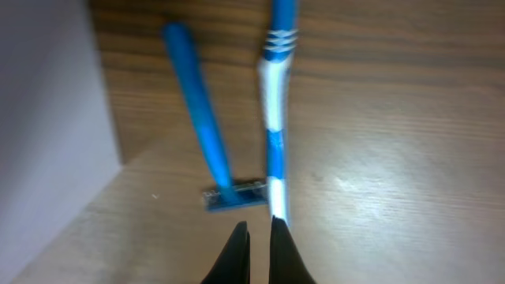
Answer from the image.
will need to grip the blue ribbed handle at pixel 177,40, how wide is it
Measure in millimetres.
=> 12mm
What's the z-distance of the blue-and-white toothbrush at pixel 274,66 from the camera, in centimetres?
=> 13.5cm
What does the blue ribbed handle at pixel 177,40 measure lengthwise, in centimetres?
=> 11.5cm
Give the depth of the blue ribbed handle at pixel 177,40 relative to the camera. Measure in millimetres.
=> 131mm
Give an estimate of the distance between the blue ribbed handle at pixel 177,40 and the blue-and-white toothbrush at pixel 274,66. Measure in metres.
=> 0.051m
